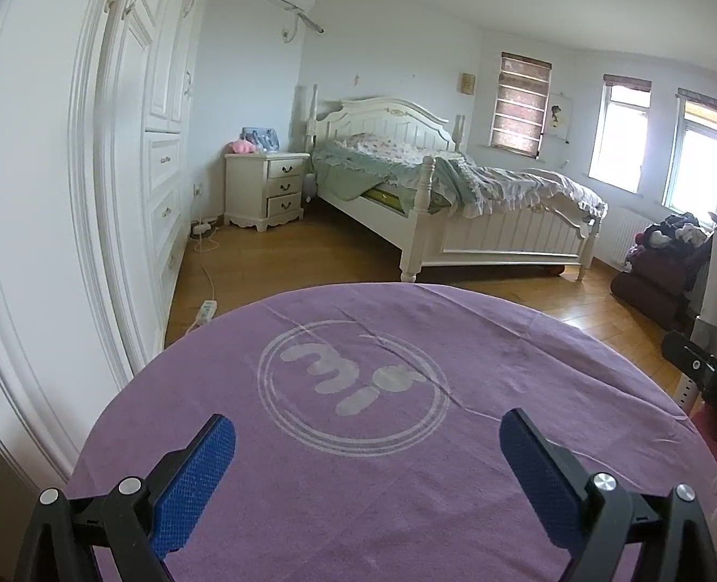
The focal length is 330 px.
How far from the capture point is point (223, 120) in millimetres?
2343

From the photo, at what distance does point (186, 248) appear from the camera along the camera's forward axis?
2118 mm

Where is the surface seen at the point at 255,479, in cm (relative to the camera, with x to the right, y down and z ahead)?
(-6.5, 11.6, 17.7)

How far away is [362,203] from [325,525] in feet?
7.133

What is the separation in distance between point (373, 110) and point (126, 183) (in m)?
3.238

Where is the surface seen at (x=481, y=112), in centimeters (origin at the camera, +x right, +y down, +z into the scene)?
(158.1, -240.1, 374.9)

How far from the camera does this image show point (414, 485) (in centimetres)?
18.7

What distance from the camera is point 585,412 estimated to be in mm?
247

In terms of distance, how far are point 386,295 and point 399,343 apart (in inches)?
3.45

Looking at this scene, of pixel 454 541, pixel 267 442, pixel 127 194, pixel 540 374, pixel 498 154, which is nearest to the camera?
pixel 454 541

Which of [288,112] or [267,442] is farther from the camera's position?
[288,112]

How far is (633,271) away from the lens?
7.329ft

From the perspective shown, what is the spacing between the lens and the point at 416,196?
1.550 metres

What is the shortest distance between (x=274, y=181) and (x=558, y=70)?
3971 millimetres

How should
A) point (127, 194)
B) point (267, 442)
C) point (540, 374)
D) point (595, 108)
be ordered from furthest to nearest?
1. point (595, 108)
2. point (127, 194)
3. point (540, 374)
4. point (267, 442)

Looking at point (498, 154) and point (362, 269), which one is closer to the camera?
point (362, 269)

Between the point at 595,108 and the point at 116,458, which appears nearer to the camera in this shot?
the point at 116,458

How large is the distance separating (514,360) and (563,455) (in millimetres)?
265

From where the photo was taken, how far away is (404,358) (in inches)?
11.95

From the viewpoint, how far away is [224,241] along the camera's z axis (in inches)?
90.25

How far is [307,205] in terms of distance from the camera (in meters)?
3.118

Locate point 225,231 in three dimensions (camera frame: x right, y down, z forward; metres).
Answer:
(-1.060, -0.488, 2.496)

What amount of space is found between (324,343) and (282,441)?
0.385ft
